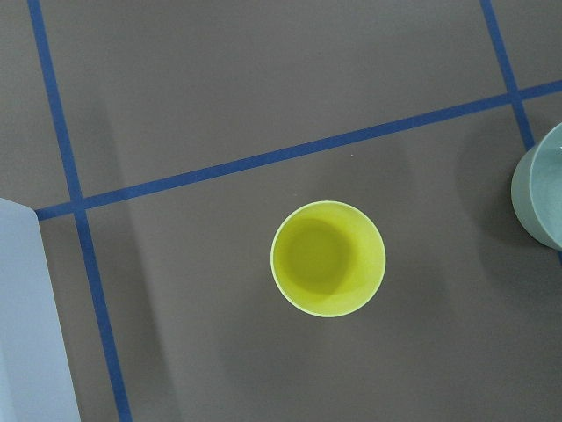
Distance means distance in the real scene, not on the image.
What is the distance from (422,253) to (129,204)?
253mm

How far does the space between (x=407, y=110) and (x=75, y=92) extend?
295 mm

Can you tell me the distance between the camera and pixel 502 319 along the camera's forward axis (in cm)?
33.5

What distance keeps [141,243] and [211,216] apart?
0.063m

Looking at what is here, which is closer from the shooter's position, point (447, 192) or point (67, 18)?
point (447, 192)

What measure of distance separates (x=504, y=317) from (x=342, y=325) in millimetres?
133

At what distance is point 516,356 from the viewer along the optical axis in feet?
1.088

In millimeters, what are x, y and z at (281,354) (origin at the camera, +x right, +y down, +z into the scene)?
(0, 116, 337)

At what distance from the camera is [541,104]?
0.354m

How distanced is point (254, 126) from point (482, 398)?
294 mm

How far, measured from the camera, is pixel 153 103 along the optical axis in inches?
14.26

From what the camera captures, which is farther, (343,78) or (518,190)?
(343,78)

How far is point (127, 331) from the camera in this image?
0.341 m

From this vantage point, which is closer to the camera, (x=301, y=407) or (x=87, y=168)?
(x=301, y=407)

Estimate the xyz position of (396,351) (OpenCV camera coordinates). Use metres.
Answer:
(0.094, 0.113, 0.335)

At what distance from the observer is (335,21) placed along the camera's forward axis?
366mm

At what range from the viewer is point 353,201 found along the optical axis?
1.144 ft

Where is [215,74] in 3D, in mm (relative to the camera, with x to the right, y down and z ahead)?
(-59, -124, 364)

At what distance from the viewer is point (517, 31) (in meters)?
0.362

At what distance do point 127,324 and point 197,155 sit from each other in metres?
0.155

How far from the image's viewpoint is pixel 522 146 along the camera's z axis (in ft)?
1.149
